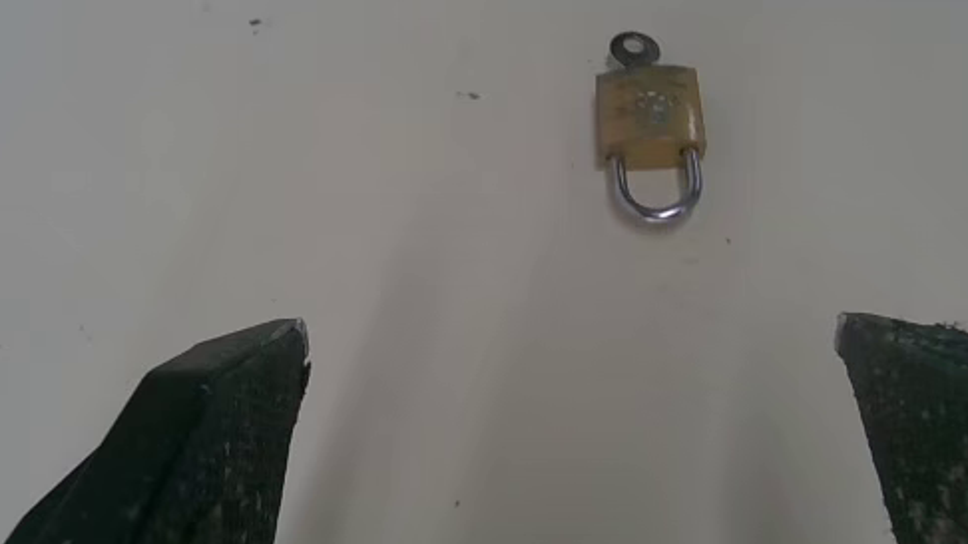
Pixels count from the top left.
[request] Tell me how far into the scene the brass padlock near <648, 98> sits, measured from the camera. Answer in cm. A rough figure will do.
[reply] About 17 cm.
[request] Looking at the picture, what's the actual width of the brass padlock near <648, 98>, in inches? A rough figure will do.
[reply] 1 in
